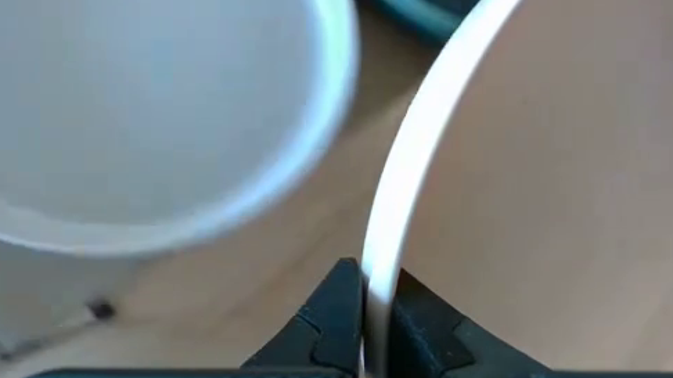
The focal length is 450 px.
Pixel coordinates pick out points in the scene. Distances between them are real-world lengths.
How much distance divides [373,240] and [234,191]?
0.11 metres

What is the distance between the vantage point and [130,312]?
303mm

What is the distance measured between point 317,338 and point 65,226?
0.15m

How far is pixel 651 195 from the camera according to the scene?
0.16 m

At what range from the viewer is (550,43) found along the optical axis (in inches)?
4.58

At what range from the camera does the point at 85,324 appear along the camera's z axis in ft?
0.96

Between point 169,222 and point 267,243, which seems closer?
point 169,222

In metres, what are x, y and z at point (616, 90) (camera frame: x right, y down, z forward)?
(0.083, -0.029, 0.134)

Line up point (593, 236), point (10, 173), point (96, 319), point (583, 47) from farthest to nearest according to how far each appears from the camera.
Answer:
point (96, 319)
point (10, 173)
point (593, 236)
point (583, 47)

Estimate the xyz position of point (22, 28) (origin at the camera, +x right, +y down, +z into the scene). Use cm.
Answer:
(-13.0, -6.7, 18.4)

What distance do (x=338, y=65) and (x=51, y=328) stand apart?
255 millimetres

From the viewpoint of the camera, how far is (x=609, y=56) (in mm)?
127

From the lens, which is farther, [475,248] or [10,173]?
[10,173]

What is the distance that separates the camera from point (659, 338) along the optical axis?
17.6 cm

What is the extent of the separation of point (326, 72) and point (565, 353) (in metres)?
0.15

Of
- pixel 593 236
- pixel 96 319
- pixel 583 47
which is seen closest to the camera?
pixel 583 47

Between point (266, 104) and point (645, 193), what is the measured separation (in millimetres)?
153

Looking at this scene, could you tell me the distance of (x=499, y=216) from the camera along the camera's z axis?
12.7 cm

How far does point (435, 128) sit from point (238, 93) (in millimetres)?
138

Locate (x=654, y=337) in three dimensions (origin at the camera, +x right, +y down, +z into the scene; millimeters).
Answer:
(126, 59, 175)

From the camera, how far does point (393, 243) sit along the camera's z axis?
85mm

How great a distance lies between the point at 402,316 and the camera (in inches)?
2.98
